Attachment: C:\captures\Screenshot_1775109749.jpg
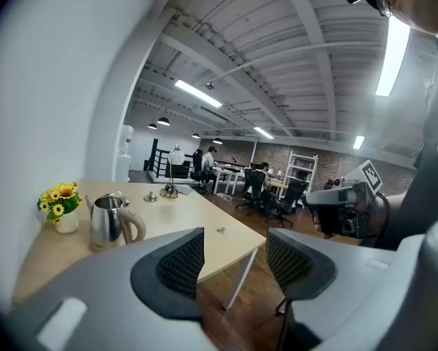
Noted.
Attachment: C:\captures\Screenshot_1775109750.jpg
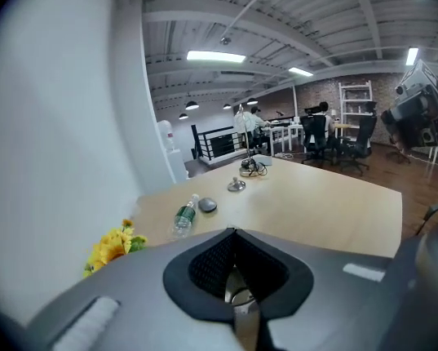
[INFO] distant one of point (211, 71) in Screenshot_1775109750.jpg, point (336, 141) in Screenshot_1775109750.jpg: point (211, 71) in Screenshot_1775109750.jpg
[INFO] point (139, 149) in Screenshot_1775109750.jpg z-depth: 3.0 ft
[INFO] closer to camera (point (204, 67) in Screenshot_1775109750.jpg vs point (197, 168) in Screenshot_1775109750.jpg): point (204, 67) in Screenshot_1775109750.jpg
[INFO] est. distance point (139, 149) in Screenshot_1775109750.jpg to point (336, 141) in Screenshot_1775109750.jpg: 10.2 ft
